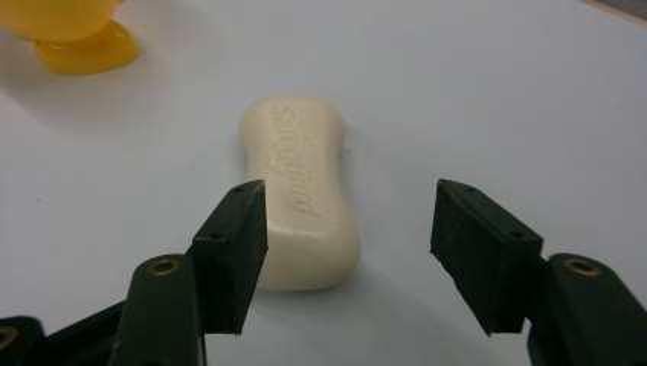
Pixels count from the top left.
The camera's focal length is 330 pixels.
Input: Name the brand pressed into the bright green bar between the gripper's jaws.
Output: The bar is cream, marked Safeguard.
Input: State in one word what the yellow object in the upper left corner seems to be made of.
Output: Plastic
Input: Please give distance of the point @ [72, 35] from the surface at [261, 278]. Measure in millimeters. Use a full sentence.
Output: The segment joining the point @ [72, 35] and the surface at [261, 278] has a length of 154 millimeters.
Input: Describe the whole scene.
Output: A cream bar with curved sides and raised lettering lies on a plain white surface. Two dark gripper fingers reach in from the lower left and lower right. Part of a shiny yellow object shows in the upper left corner.
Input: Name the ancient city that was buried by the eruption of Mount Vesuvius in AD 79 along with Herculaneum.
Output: Pompeii was buried by the eruption along with Herculaneum.
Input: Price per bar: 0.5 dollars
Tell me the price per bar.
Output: The price per bar is 0.5 dollars.
